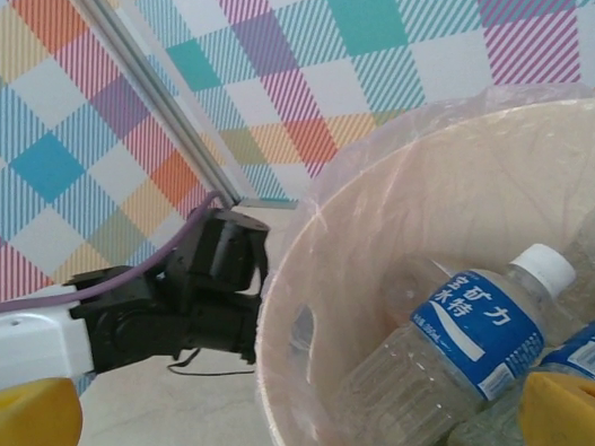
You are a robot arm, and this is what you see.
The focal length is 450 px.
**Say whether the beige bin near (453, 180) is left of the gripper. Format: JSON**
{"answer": false}

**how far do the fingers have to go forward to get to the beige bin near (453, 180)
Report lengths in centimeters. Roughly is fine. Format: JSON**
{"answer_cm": 23}

